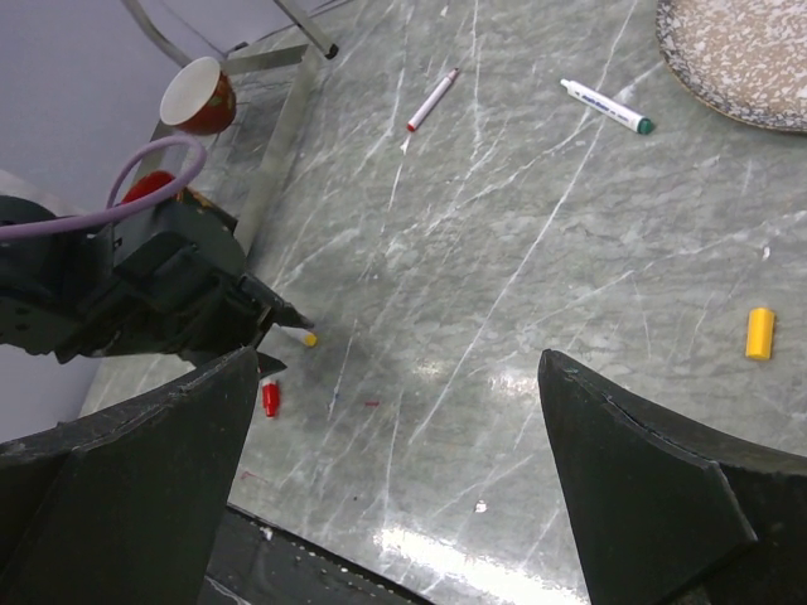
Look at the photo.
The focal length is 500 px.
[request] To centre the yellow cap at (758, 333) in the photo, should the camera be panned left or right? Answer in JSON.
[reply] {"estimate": "right"}
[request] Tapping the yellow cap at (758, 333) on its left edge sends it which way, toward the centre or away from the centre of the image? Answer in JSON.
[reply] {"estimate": "away from the centre"}
